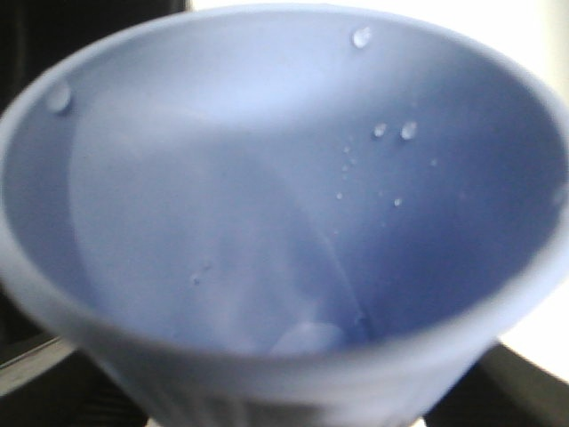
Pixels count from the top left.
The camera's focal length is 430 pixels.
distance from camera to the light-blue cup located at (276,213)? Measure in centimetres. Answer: 13.6 centimetres
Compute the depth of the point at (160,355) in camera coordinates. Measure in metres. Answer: 0.059 metres
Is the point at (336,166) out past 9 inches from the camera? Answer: no
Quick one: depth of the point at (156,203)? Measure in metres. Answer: 0.116 metres
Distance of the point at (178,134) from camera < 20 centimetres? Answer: yes
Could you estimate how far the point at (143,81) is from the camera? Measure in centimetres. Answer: 10.0 centimetres
